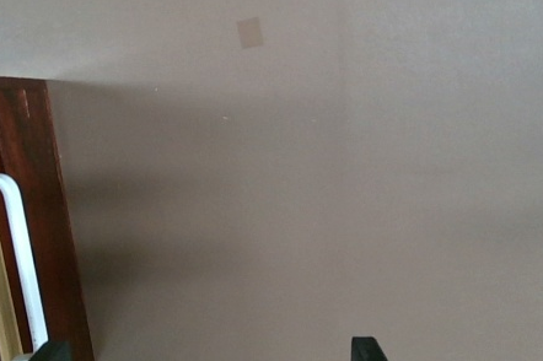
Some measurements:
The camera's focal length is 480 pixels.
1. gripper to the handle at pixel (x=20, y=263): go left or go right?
Left
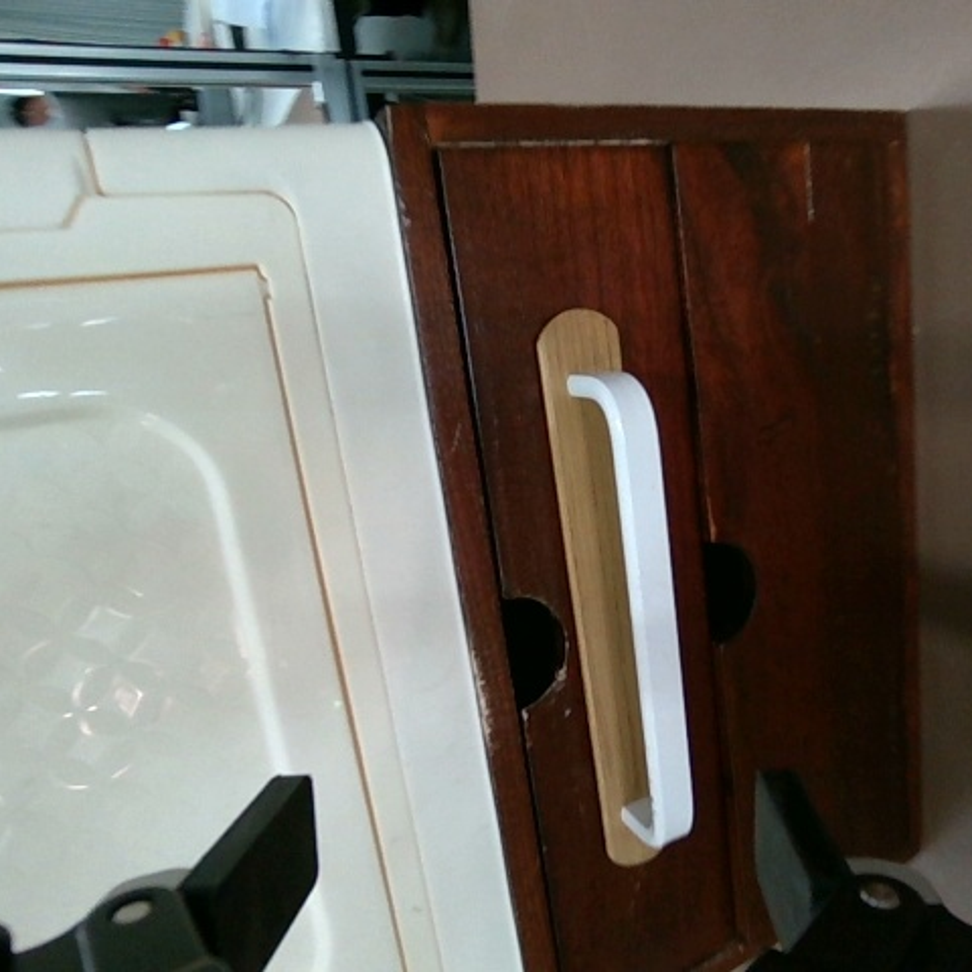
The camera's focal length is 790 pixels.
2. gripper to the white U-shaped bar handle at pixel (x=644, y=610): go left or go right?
Right
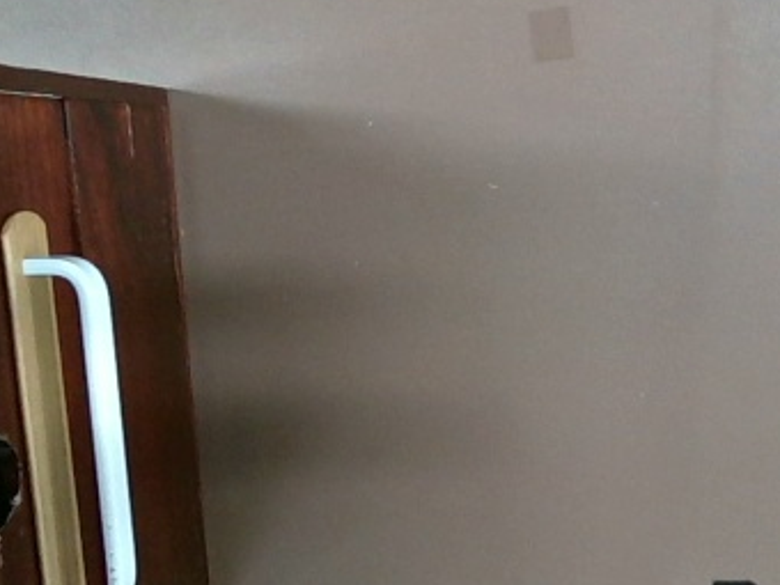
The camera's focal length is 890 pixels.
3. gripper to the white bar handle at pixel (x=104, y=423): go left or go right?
Left
